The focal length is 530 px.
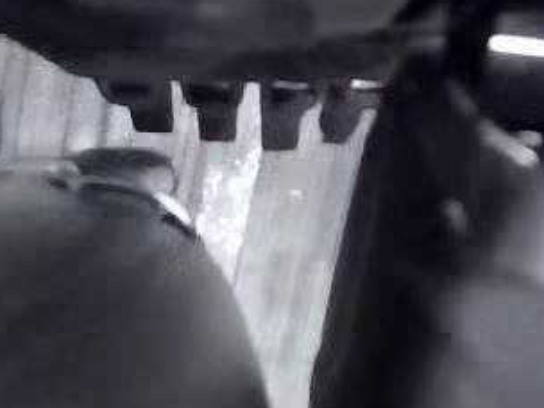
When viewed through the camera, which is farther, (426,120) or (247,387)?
(247,387)

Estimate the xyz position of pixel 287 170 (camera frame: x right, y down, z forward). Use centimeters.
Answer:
(1.7, -3.7, 60.9)

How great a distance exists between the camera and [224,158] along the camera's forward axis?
592mm

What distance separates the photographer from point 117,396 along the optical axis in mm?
61

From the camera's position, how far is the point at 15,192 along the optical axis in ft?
0.30

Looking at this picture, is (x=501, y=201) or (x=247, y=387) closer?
(x=501, y=201)

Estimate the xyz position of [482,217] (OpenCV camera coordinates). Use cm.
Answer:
(1.5, 0.1, 3.9)

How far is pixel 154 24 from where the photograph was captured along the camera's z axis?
4.4 cm

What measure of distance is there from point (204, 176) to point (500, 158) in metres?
0.56

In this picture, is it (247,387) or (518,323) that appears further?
(247,387)

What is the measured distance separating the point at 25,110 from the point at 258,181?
26.3 cm

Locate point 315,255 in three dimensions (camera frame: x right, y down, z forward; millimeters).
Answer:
(52, 61, 637)

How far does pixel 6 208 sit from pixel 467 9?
0.07 m

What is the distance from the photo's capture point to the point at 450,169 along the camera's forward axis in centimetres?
4.1

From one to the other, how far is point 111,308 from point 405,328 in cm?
4.7

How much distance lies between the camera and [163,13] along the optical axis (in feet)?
0.14

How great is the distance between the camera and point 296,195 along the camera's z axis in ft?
2.02

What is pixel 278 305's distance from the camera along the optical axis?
64.2 cm

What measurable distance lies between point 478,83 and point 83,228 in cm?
7.3

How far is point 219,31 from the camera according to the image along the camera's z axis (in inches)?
1.74

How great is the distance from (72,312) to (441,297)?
0.164ft
